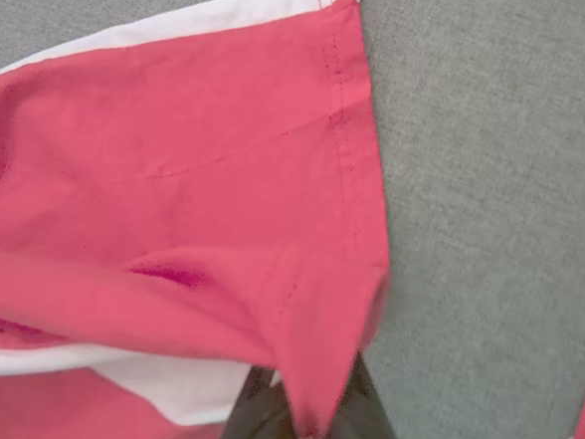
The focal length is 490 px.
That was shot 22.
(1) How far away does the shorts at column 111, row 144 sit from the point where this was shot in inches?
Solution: 9.3
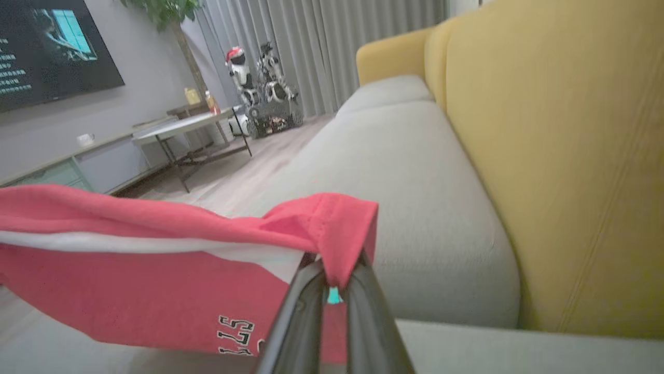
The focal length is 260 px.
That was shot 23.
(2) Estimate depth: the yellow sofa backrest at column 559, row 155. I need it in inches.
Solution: 10.9
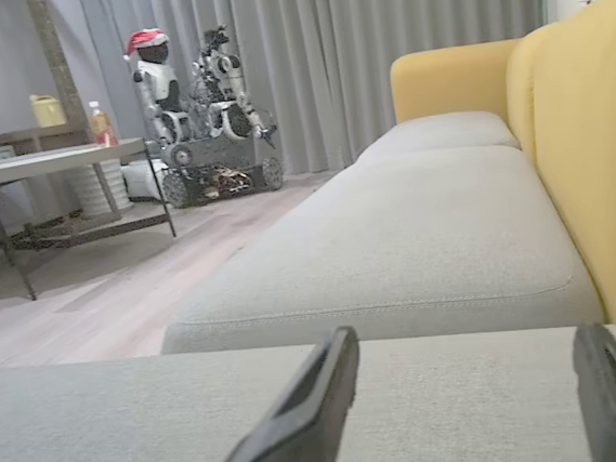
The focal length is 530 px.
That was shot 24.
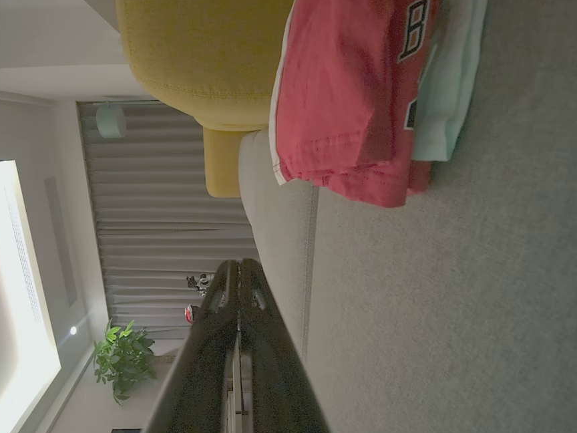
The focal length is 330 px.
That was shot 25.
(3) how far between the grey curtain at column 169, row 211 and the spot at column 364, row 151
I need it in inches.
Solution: 153.9
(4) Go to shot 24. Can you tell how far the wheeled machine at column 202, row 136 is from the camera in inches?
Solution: 146.7
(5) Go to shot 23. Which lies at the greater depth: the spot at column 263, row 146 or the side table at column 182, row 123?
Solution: spot at column 263, row 146
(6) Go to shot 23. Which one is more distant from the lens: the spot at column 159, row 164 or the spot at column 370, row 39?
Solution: spot at column 370, row 39
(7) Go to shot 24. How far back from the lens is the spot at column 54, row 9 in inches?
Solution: 150.2
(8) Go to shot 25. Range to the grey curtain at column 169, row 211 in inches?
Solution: 149.8
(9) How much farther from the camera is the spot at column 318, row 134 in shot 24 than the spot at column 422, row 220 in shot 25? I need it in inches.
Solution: 147.9
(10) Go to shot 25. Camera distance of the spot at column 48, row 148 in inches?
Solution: 125.0
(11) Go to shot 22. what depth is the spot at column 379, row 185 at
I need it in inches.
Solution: 8.0
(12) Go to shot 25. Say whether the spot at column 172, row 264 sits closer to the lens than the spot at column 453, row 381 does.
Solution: No.
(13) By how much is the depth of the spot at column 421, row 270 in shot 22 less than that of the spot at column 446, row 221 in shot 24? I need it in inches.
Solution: 23.6
